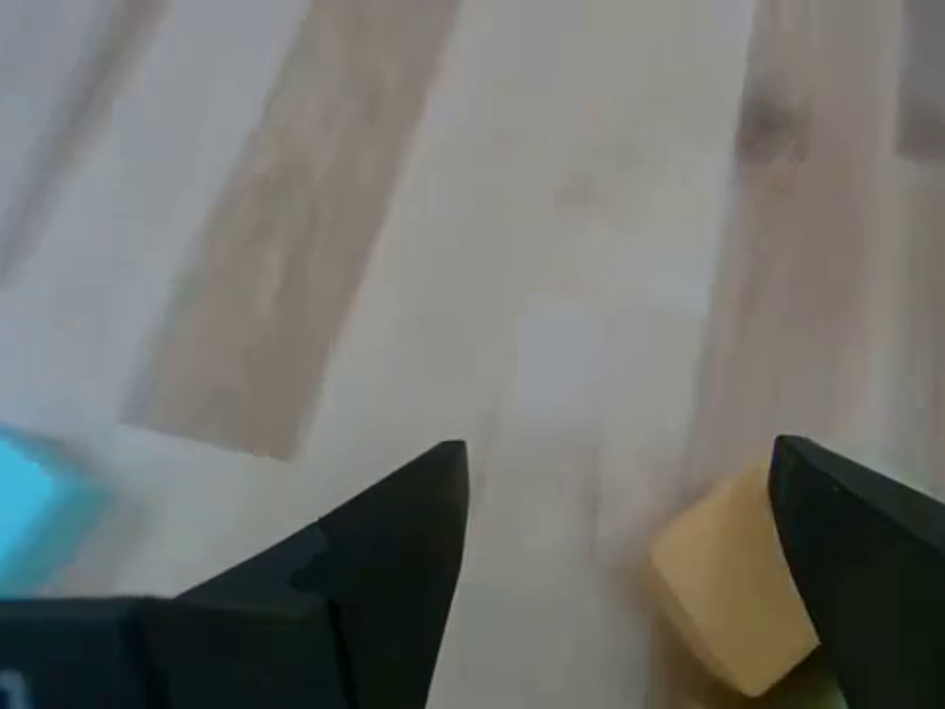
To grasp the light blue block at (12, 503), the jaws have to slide left.
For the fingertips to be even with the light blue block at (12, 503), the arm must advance 0.017m.
